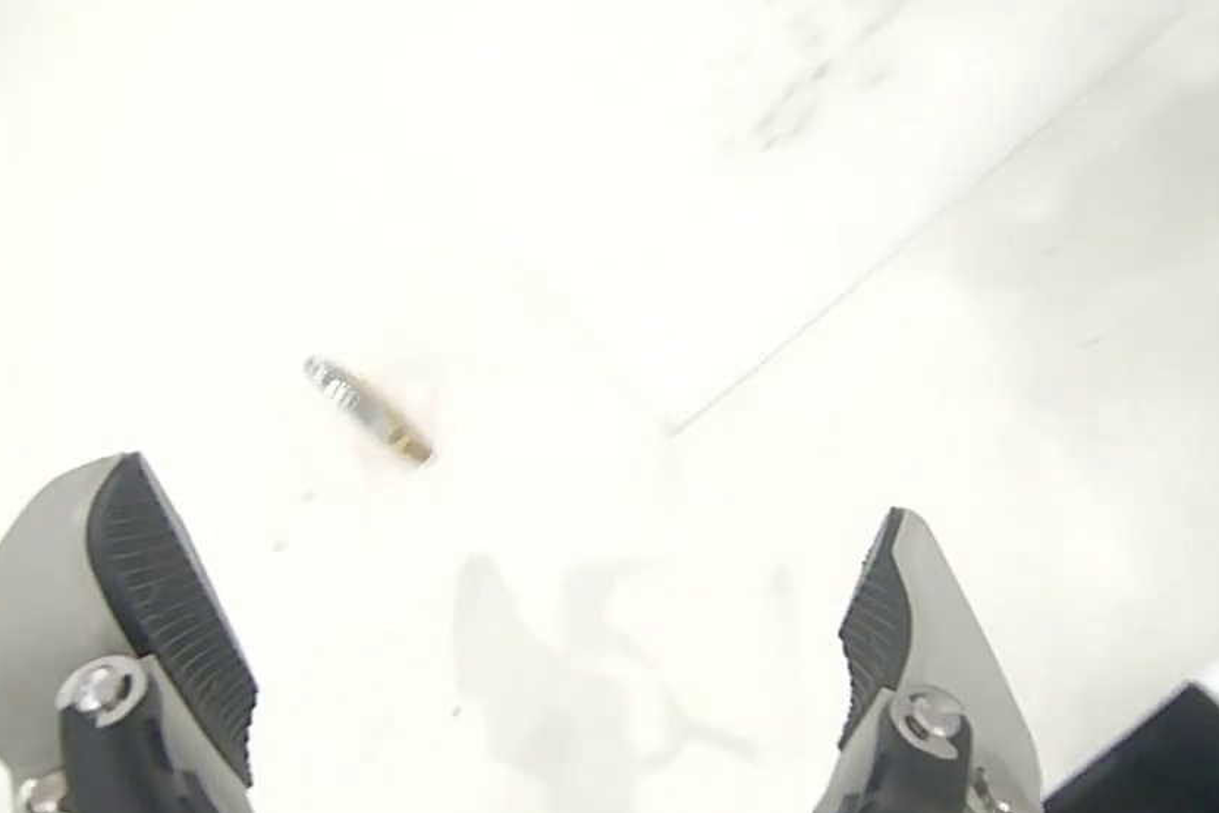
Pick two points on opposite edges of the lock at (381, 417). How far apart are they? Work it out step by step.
Real size ≈ 5.8 cm
Edge pixels: (309, 358), (430, 458)
Apparent size = √((430 − 309)² + (458 − 358)²) = 157 px
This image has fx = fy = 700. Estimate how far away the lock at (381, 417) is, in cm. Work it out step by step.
Depth = focal length × real size / apparent size = 700 × 5.8 / 157 = 25.9 cm
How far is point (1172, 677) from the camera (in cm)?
25.3
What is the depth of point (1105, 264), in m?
0.267
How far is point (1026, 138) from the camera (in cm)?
27.3
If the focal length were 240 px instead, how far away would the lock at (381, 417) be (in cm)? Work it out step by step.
Depth = focal length × real size / apparent size = 240 × 5.8 / 157 = 8.9 cm
